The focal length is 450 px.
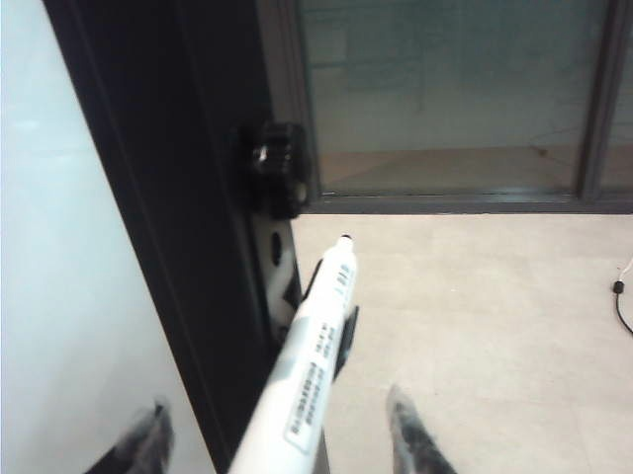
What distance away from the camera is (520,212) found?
1.879 meters

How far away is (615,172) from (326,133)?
1.124 meters

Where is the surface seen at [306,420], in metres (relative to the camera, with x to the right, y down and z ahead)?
(-0.003, 0.039, 0.094)

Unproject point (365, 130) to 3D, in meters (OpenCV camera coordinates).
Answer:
(0.171, -0.415, 1.779)

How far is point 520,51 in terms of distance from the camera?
156.4cm

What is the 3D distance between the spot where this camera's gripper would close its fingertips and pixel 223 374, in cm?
3.3

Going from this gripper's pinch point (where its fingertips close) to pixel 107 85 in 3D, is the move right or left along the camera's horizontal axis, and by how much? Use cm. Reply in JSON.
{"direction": "left", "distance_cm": 3.1}

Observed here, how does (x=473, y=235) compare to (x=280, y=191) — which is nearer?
(x=280, y=191)

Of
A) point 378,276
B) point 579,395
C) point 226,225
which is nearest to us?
point 226,225

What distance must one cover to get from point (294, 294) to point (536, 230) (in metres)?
1.829

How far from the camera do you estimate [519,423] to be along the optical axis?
3.438ft

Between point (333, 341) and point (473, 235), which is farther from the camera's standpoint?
point (473, 235)

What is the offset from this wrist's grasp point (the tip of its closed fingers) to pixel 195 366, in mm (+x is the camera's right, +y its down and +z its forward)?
(-26, -1, 28)

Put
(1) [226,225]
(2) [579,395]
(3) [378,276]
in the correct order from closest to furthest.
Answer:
1. (1) [226,225]
2. (2) [579,395]
3. (3) [378,276]

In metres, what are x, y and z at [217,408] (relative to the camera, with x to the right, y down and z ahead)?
(-0.031, 0.050, 0.131)

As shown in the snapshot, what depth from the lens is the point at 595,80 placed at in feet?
5.176

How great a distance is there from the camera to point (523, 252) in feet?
5.366

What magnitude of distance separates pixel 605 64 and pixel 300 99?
106.4 cm

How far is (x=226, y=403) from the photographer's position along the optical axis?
0.130 m

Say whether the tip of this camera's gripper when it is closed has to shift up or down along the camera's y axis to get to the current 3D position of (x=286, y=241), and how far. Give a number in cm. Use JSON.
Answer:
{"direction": "up", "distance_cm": 3.6}

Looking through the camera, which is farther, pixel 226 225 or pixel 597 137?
pixel 597 137

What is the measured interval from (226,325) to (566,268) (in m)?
1.670

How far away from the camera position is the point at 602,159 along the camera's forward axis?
1.700 m

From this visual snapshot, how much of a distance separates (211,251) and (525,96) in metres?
1.789

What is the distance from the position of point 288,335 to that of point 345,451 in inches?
39.99

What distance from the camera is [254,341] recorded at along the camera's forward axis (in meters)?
0.115

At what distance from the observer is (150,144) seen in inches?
3.52
